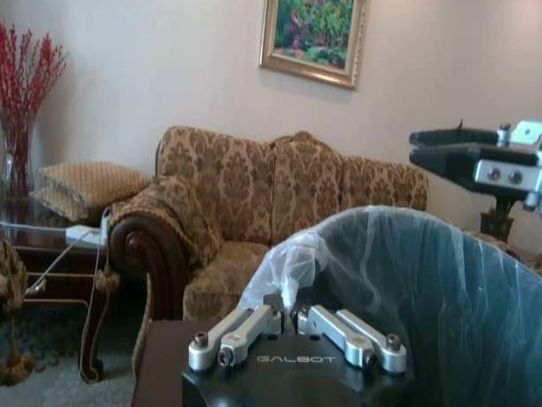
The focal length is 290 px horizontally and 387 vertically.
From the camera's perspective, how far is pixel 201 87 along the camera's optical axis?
2.09m

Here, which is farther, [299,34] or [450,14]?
[450,14]

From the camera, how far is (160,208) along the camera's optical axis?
1324 millimetres

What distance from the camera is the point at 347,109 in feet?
7.85

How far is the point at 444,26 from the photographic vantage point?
2.53 metres

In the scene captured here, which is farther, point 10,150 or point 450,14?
point 450,14

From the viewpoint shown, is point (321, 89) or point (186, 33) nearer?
point (186, 33)

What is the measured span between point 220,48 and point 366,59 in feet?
3.96

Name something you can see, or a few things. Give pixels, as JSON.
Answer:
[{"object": "trash bin", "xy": [426, 293]}]

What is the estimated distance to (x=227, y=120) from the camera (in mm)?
2161

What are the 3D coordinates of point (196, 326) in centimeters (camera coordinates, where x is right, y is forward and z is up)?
(-23.1, 88.3, -28.5)

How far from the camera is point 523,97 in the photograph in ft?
9.37

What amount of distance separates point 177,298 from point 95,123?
123.0cm

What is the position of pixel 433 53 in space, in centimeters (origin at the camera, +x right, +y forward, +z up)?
(145.0, 253.4, 100.6)

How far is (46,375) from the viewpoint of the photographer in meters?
1.33

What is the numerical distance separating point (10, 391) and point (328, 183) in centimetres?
191.3

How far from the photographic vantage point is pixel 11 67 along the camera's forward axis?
5.341ft

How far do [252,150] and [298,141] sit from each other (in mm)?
385
